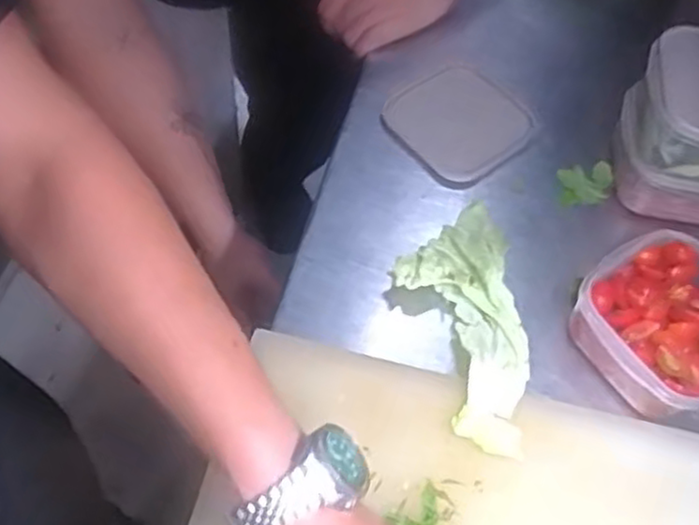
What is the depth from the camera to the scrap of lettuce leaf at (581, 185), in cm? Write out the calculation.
Opposite edges: (556, 177), (613, 177)
Physical size across the line of sight ≈ 4.8 cm
Size in pixels = 613 − 556 = 57 px
Focal length ≈ 740 px
Depth = focal length × physical size / size in pixels = 740 × 4.8 / 57 = 62.3 cm
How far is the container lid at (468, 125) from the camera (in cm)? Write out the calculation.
Opposite edges: (412, 82), (496, 168)
Physical size across the line of sight ≈ 10.7 cm
Size in pixels = √((496 − 412)² + (168 − 82)²) = 120 px
Depth = focal length × physical size / size in pixels = 740 × 10.7 / 120 = 66.0 cm
